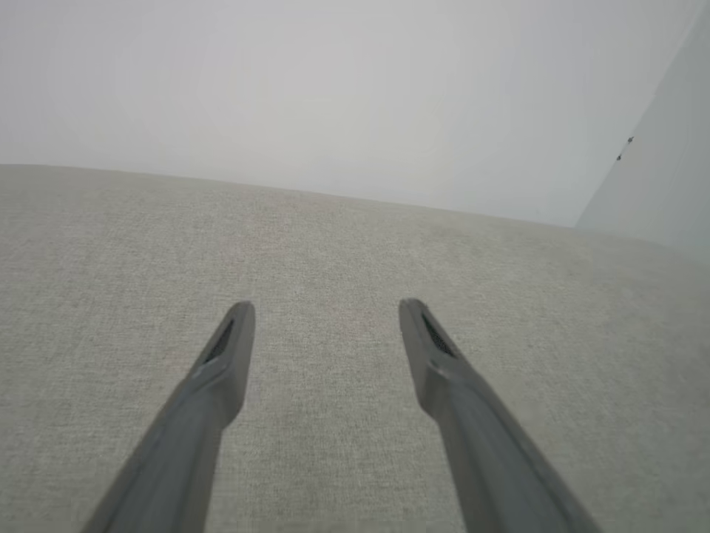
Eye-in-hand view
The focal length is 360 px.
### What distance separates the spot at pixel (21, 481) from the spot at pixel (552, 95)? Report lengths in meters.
They're about 0.777 m apart.

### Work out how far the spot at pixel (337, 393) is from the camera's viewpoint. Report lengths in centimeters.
21.5 cm or so.

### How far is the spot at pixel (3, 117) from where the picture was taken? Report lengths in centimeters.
The spot at pixel (3, 117) sits about 48.6 cm away.

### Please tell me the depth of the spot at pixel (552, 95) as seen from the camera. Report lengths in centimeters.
Looks like 62.4 cm.

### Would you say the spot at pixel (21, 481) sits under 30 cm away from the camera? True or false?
true

